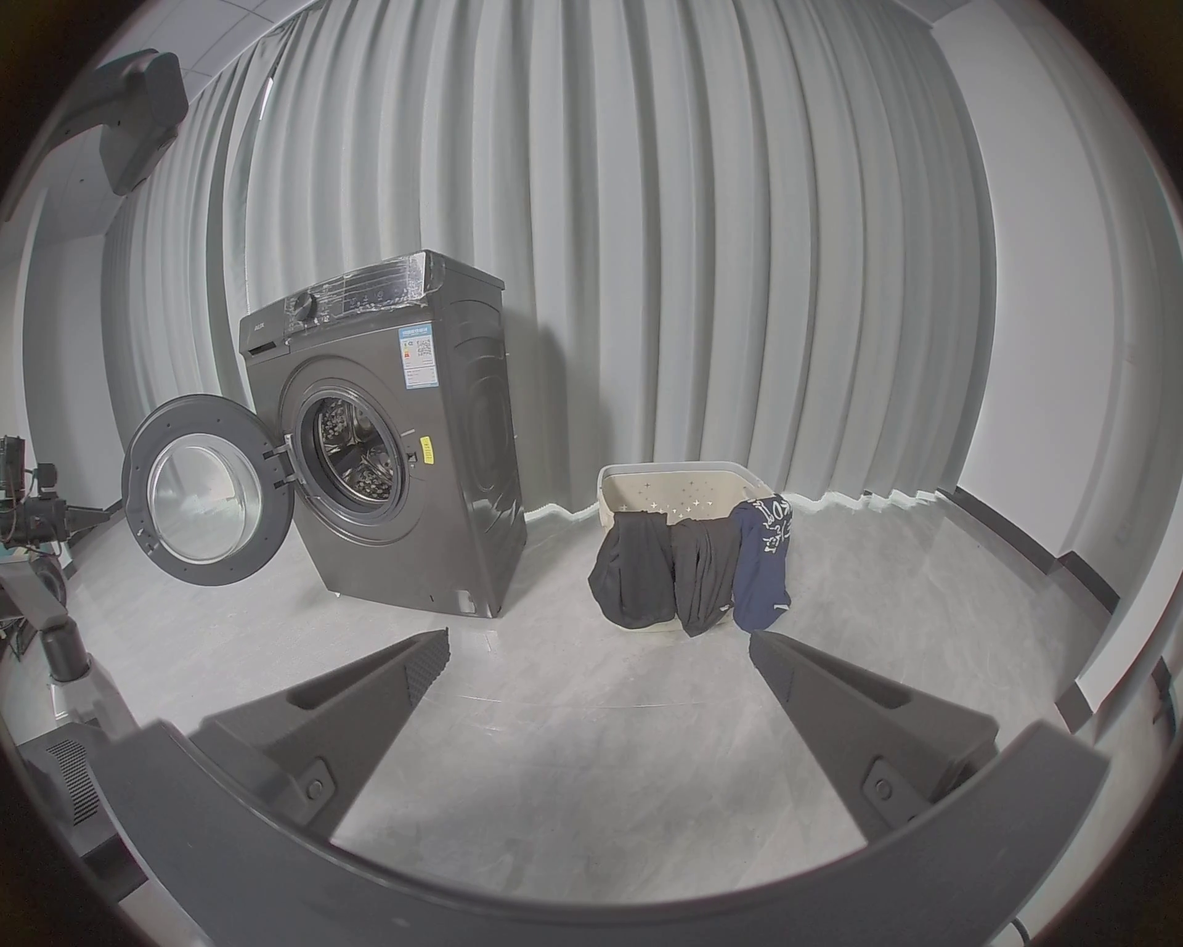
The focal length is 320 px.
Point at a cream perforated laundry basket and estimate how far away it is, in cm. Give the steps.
Pixel: (692, 488)
Edges: (597, 500), (759, 479)
Apparent size = sqrt((759 - 597)**2 + (500 - 479)**2) = 163 px
True size ~ 40.6 cm
Distance from the camera = focal length * true size / apparent size = 320 * 40.6 / 163 = 79.7 cm
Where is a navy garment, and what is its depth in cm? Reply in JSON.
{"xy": [761, 597], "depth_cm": 58.5}
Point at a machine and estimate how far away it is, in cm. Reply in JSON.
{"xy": [400, 494], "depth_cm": 62.9}
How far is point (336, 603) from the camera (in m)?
0.790
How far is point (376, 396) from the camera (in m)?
0.546
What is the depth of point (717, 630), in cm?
72.7
